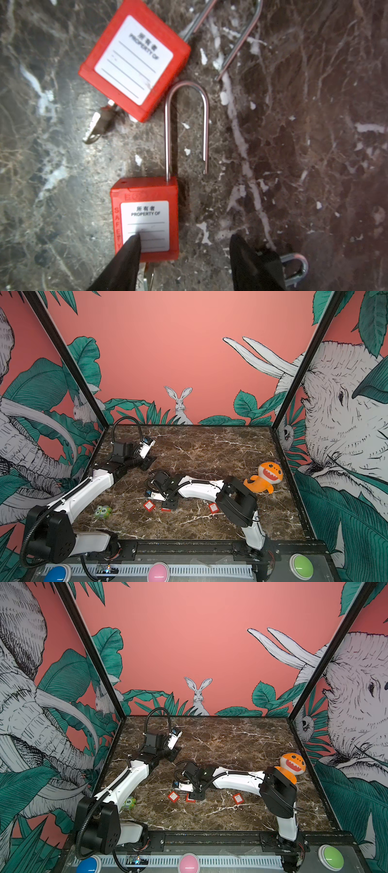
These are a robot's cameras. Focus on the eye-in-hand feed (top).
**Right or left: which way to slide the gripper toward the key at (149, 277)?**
Left

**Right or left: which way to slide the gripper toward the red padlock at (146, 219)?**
Left

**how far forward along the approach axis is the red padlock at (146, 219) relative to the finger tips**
7mm

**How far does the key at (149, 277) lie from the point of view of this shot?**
115mm

